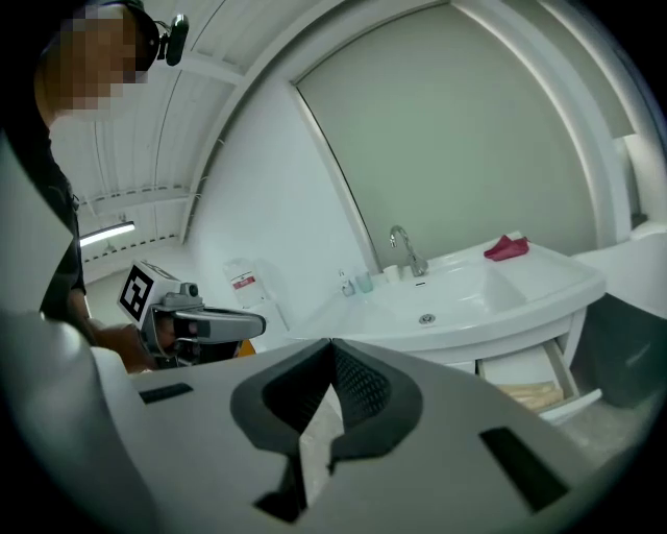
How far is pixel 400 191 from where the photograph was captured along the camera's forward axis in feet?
2.71

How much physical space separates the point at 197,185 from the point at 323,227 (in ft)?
7.68

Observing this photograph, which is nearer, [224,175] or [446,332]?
[446,332]

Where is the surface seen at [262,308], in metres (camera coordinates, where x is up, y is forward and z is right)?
(-0.401, 1.314, -0.641)

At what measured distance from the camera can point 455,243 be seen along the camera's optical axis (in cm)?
74.3

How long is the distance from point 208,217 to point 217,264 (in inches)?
28.61

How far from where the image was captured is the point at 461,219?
0.70m

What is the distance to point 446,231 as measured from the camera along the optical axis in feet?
2.47

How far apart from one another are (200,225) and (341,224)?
2.77m

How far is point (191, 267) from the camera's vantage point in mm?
3143

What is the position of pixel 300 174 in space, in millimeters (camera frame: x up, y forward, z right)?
(591, 949, -216)

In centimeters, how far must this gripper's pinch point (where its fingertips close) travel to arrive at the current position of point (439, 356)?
40.5

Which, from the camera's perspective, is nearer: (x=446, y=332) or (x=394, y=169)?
(x=446, y=332)

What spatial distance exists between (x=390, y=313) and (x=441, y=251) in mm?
469

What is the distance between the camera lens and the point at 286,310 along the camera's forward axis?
1.40 meters

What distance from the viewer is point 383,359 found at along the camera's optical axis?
0.07 metres

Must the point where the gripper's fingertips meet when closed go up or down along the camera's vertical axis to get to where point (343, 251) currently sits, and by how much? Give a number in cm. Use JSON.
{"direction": "up", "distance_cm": 12.4}

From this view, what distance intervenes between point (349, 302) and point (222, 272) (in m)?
2.14

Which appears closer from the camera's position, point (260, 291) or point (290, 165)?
point (290, 165)

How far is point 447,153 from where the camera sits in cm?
63.5

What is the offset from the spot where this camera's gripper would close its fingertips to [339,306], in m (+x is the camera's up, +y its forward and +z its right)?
(-0.169, 0.696, 0.038)

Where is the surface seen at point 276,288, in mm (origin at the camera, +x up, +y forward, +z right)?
(-228, 1388, -521)

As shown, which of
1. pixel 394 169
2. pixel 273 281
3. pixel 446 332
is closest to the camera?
pixel 446 332

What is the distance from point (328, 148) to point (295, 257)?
2.708ft

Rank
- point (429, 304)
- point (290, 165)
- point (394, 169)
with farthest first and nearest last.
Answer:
point (290, 165)
point (394, 169)
point (429, 304)

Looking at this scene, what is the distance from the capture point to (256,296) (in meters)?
1.36

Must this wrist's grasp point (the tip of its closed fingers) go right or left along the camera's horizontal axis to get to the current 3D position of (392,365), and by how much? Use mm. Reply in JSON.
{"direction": "right", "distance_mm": 34}
